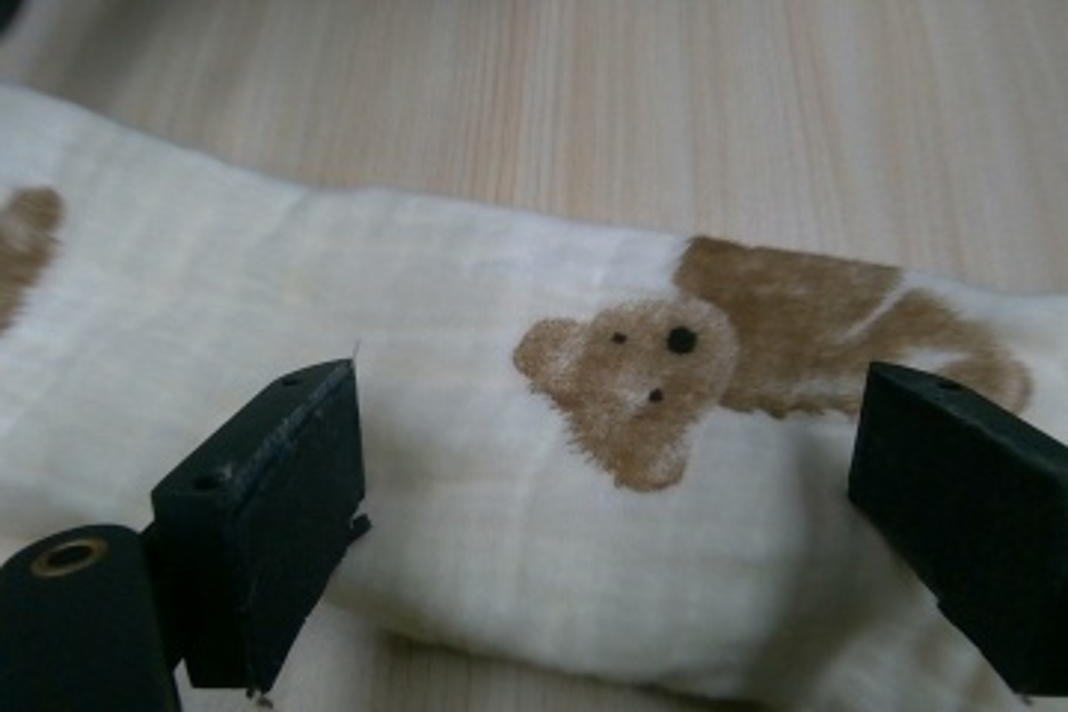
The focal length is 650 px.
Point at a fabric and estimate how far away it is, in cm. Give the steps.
Position in the image: (615, 369)
Opposite edges: (464, 648), (549, 217)
Span in the image = sqrt((549 - 464)^2 + (648 - 217)^2) = 439 px
Physical span: about 8.1 cm
Distance = focal length * physical span / span in the image = 650 * 8.1 / 439 = 12.0 cm
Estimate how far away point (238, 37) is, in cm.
15.3
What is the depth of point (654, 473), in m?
0.109
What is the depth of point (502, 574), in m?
0.105
